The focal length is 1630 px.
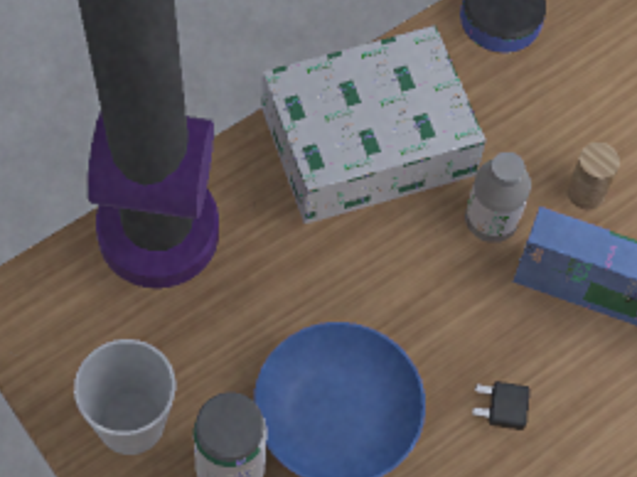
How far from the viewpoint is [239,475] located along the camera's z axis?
138.7cm

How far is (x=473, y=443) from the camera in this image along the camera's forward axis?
1.483 metres

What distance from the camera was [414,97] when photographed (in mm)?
1552

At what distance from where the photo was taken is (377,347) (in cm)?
149.5

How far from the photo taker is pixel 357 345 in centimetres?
150.0

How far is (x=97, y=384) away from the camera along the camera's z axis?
1.440 m

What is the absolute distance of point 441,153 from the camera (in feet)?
5.013

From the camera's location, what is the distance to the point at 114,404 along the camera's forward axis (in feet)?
4.853

